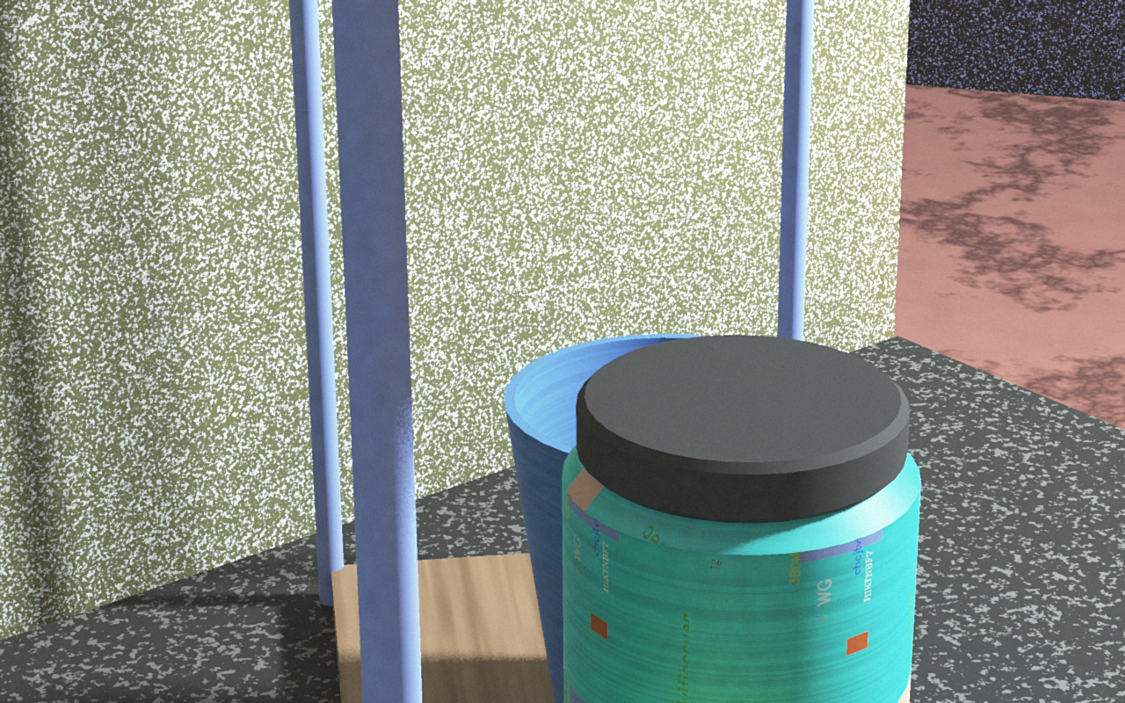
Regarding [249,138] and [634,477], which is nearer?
[634,477]

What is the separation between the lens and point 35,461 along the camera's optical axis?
811 millimetres

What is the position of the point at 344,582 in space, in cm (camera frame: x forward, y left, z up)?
(81.5, 7.1, -7.5)

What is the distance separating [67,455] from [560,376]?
186mm

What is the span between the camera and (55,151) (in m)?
0.78

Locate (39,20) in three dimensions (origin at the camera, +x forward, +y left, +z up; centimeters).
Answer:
(76.4, 15.9, 10.0)

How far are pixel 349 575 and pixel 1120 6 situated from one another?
2.77 m

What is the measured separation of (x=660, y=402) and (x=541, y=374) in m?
0.14

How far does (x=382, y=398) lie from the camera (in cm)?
33.5

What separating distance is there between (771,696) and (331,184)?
337 millimetres

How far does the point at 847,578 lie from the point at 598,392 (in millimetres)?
73

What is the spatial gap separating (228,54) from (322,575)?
17.2 centimetres

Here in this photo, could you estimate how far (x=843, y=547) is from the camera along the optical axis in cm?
55.9

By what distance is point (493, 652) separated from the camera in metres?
0.77

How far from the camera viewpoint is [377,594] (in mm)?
347

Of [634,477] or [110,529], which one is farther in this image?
[110,529]

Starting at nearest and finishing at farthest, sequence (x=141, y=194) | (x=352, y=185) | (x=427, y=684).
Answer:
(x=352, y=185), (x=427, y=684), (x=141, y=194)

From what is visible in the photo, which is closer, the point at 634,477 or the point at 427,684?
the point at 634,477

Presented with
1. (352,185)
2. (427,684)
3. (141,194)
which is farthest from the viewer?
(141,194)

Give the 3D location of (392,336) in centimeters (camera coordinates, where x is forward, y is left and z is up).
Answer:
(33.3, 2.2, 0.2)

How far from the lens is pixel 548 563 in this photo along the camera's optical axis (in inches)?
27.31

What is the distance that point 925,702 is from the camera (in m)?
0.77

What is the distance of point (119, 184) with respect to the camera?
799mm
